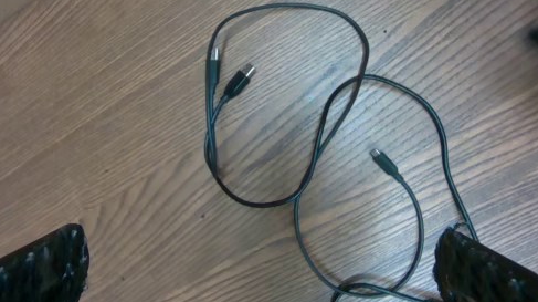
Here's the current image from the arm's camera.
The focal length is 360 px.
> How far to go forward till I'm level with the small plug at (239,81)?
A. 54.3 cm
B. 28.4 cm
B
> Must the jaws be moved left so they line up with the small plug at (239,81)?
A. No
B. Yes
B
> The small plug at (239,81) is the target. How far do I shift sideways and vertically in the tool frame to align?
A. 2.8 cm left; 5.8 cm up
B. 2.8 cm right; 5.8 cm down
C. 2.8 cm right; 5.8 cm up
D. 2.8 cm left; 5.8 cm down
D
